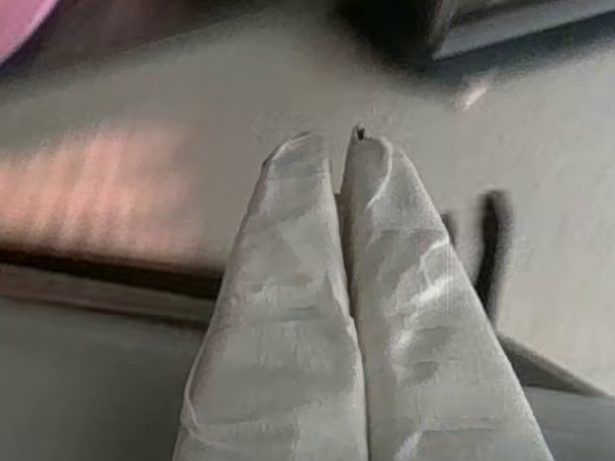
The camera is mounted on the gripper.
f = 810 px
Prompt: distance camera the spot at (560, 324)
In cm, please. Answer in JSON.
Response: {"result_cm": 39.1}

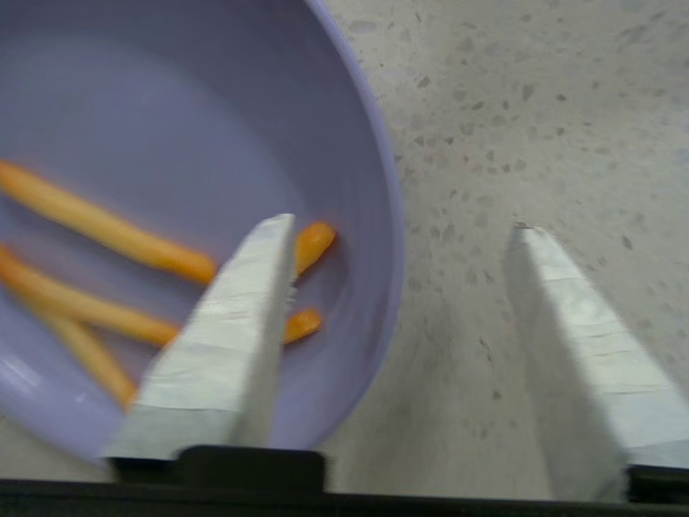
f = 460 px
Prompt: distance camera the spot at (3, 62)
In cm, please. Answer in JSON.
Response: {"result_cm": 16.9}

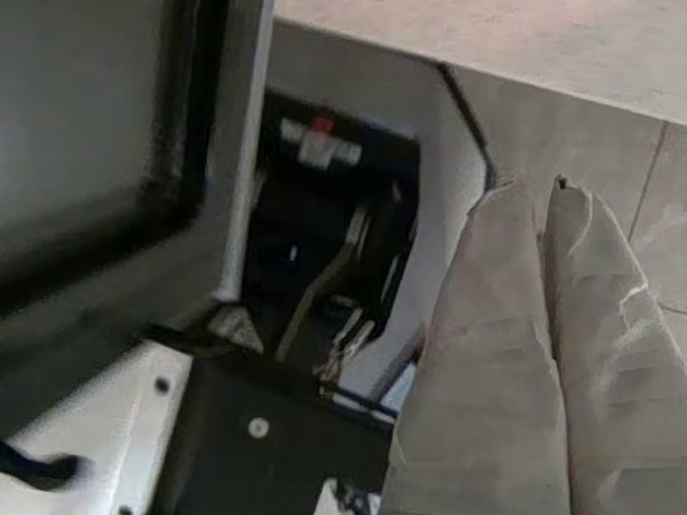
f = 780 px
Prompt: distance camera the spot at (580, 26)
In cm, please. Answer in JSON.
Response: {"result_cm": 35.9}

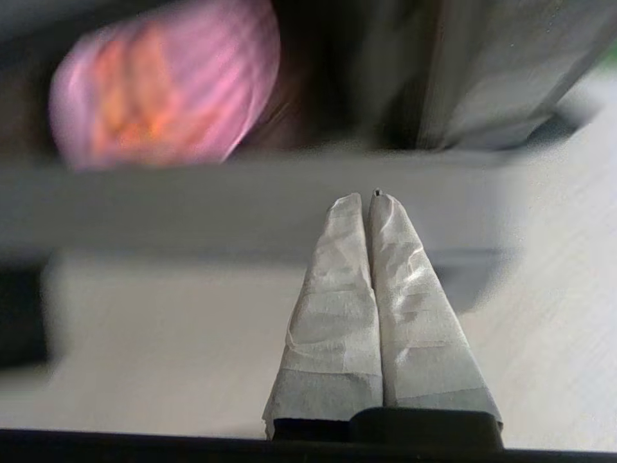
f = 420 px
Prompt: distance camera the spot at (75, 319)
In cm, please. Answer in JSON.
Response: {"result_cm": 43.7}

